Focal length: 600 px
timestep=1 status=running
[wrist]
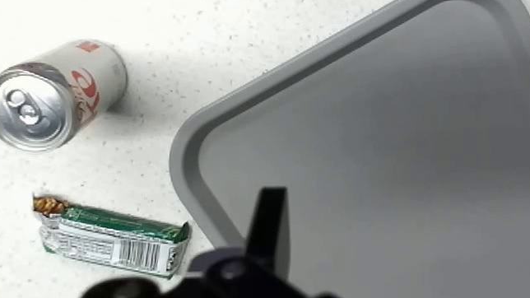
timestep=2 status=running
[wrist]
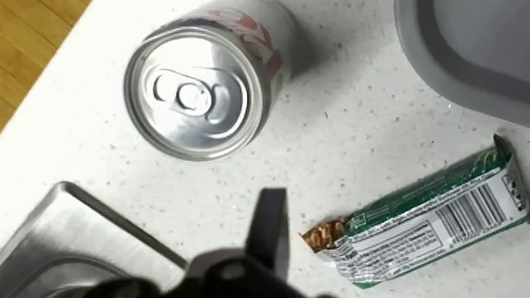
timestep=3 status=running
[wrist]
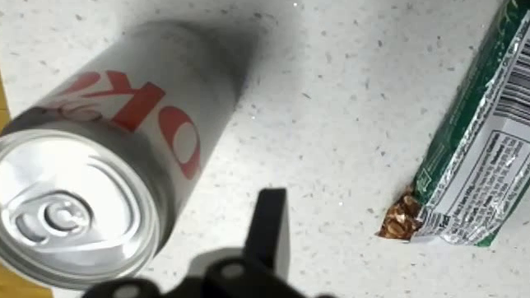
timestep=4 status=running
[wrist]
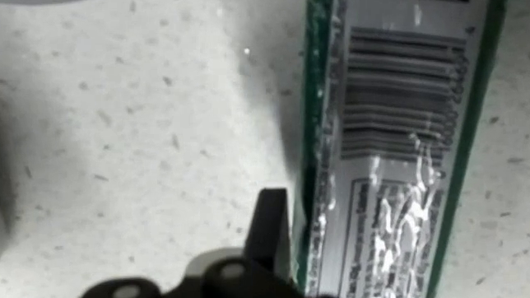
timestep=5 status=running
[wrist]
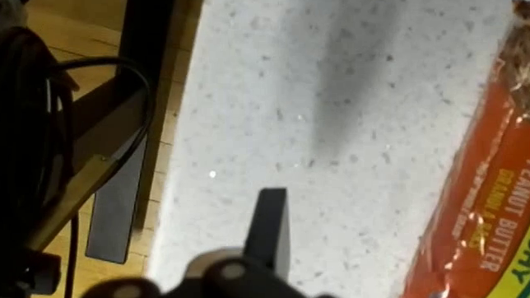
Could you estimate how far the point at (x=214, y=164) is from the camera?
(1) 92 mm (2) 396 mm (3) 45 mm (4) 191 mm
(4) 191 mm
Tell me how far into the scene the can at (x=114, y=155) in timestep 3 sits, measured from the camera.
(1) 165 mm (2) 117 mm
(1) 165 mm
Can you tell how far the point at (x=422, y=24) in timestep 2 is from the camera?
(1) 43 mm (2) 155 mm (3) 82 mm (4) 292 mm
(4) 292 mm
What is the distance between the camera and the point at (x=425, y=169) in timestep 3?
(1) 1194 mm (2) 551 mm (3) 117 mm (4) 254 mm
(4) 254 mm
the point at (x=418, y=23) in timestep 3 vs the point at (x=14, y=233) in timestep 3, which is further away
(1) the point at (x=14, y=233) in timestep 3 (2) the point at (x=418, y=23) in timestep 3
(2) the point at (x=418, y=23) in timestep 3
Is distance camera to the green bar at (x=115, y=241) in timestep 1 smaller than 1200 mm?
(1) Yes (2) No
(1) Yes
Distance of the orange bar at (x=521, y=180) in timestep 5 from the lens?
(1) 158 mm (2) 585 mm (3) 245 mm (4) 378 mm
(1) 158 mm
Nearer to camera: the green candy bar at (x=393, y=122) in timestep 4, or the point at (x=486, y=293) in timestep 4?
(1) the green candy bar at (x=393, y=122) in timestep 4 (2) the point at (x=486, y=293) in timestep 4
(1) the green candy bar at (x=393, y=122) in timestep 4
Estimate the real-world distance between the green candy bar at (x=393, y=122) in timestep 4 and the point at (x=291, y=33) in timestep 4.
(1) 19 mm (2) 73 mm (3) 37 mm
(3) 37 mm
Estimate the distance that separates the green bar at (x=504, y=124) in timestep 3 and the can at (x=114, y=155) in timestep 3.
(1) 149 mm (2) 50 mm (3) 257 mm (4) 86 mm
(1) 149 mm
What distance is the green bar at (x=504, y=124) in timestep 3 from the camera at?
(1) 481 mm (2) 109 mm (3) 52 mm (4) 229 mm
(4) 229 mm
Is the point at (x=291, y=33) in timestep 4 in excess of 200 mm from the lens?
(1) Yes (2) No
(2) No
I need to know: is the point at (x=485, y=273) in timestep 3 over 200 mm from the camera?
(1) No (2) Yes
(2) Yes
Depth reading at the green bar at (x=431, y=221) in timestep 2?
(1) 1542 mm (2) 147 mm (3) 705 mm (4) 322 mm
(4) 322 mm
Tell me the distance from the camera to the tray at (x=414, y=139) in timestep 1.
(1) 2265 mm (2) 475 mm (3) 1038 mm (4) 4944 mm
(2) 475 mm
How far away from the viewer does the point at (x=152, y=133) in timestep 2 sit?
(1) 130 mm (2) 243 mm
(2) 243 mm
